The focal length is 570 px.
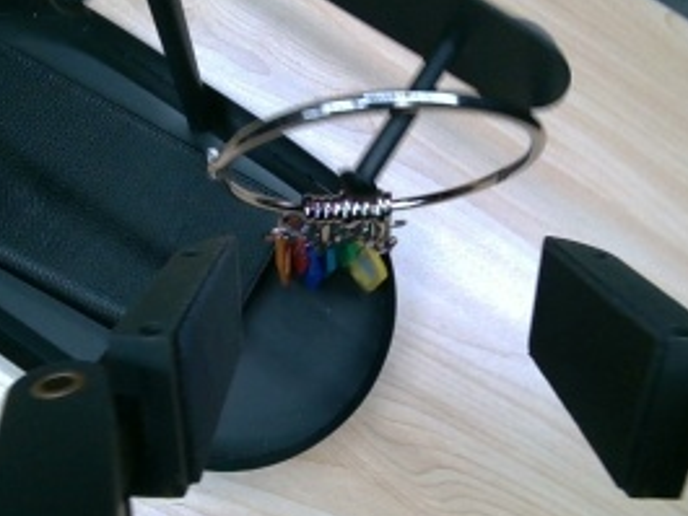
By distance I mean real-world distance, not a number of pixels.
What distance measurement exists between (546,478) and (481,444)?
37mm

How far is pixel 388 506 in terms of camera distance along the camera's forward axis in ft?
0.895

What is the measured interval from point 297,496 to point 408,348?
0.090 m

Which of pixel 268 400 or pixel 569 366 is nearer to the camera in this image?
pixel 569 366

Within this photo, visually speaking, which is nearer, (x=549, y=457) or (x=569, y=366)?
(x=569, y=366)

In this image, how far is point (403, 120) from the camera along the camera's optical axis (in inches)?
4.61

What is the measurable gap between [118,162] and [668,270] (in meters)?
0.304

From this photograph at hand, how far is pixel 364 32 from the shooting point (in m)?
0.324

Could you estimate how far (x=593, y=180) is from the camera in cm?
32.0

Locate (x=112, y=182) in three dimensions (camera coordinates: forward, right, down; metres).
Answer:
(0.290, -0.119, -0.039)

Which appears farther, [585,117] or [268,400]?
[585,117]

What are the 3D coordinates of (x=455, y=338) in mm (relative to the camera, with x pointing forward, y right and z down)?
(293, 58, 42)

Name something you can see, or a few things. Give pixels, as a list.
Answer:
- charm bracelet [377, 159]

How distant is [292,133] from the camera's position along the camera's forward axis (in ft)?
1.008

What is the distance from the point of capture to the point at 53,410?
0.209 ft

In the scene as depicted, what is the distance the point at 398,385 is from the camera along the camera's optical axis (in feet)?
0.936

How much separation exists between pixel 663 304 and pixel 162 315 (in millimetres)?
70

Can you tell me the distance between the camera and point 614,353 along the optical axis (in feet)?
0.268
